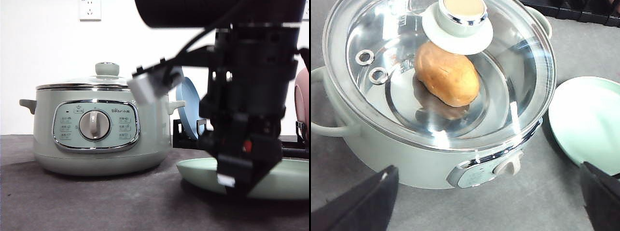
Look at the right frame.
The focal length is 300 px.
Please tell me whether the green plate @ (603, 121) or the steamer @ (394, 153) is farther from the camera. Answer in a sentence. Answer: When the green plate @ (603, 121) and the steamer @ (394, 153) are compared by camera distance, the farther is the green plate.
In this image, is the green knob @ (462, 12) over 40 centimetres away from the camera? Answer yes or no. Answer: No.
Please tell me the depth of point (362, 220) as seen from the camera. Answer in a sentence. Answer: In this image, the depth of point (362, 220) is roughly 10.0 centimetres.
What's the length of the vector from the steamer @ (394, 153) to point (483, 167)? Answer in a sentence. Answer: The straight-line distance between the steamer @ (394, 153) and point (483, 167) is 8.6 centimetres.
